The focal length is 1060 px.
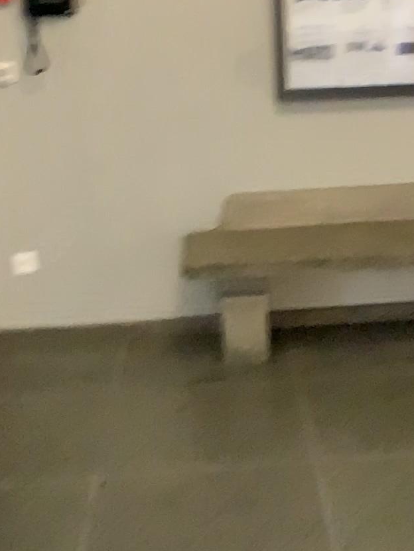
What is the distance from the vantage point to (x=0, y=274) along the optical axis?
453cm

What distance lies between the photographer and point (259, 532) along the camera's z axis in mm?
2991

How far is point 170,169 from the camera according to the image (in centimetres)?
442

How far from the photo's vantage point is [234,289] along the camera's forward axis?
4.18 m

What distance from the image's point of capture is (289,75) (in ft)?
14.1

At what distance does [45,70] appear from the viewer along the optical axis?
14.1ft

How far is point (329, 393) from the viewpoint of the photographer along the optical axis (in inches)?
155

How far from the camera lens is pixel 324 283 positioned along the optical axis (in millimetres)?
4352

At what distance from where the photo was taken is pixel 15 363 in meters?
4.39
